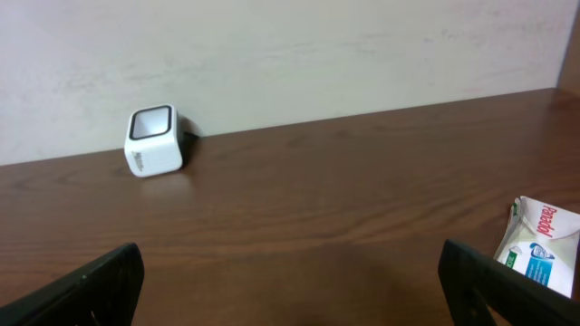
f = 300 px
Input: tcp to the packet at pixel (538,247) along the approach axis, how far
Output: 12.6 centimetres.
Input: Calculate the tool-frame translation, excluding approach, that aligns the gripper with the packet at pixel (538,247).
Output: Shift 21.4 centimetres to the right and 9.9 centimetres down.
